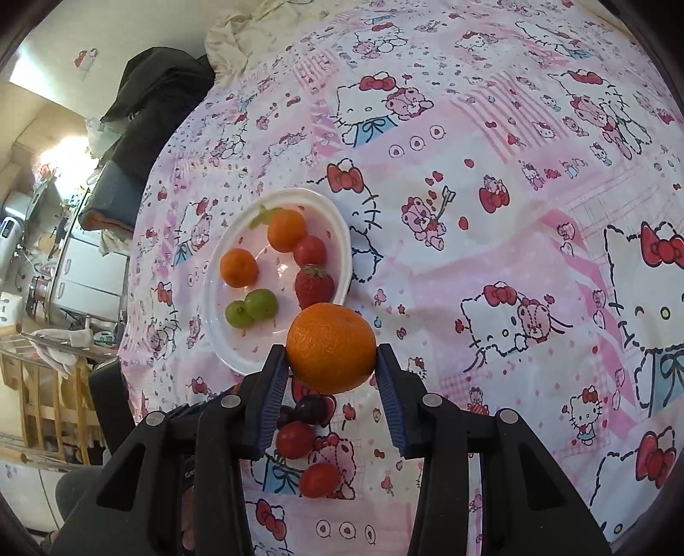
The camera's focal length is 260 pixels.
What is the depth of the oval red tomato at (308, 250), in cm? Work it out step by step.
Actual size ~ 3.0 cm
Endpoints: (294, 251), (326, 249)
Size in pixels = sqrt((326 - 294)**2 + (251 - 249)**2) = 32 px
Distance = focal length * actual size / size in pixels = 260 * 3.0 / 32 = 24.4 cm
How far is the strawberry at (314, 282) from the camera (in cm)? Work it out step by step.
Actual size ~ 3.5 cm
Endpoints: (294, 289), (332, 278)
Size in pixels = sqrt((332 - 294)**2 + (289 - 278)**2) = 40 px
Distance = focal length * actual size / size in pixels = 260 * 3.5 / 40 = 22.8 cm
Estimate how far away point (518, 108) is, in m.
0.151
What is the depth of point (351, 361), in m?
0.108
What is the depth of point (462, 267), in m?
0.174
